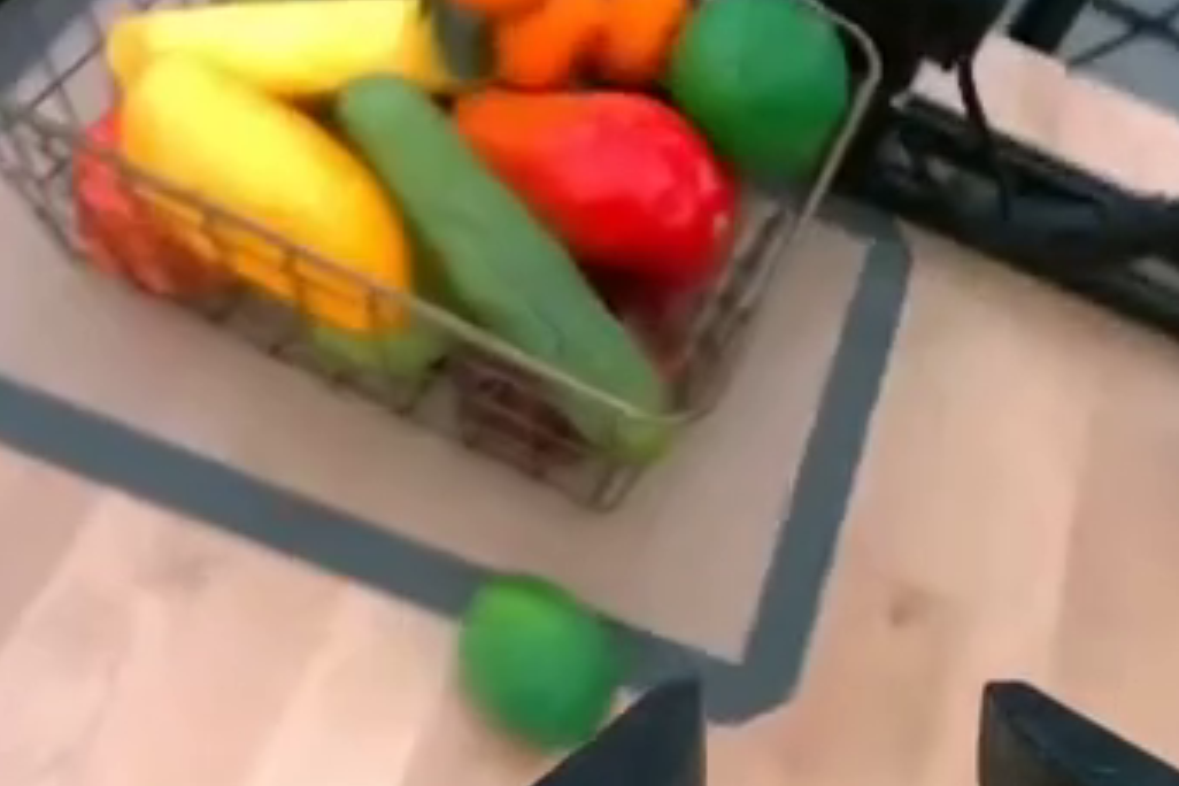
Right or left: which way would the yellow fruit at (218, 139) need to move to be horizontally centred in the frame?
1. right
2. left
1.
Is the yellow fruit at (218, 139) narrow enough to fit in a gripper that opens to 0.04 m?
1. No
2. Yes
1.
